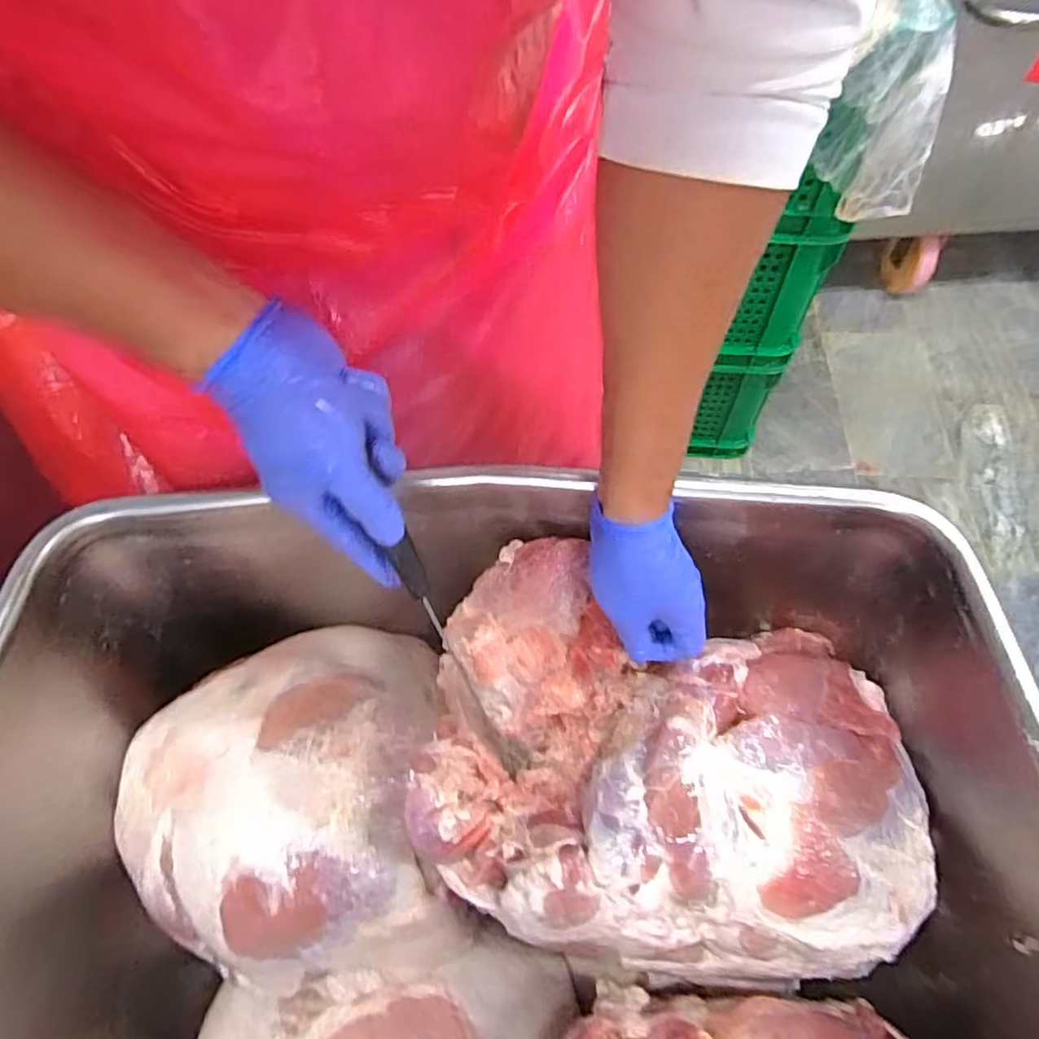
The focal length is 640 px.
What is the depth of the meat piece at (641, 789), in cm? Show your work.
Edges: (407, 803), (928, 803)
Actual span ≈ 37.8 cm
Span in pixels = 928 - 407 = 521 px
Depth = focal length * actual span / span in pixels = 640 * 37.8 / 521 = 46.4 cm
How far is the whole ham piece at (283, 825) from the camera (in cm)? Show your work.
Edges: (287, 638), (287, 981)
Actual span ≈ 27.4 cm
Span in pixels = 981 - 638 = 343 px
Depth = focal length * actual span / span in pixels = 640 * 27.4 / 343 = 51.1 cm
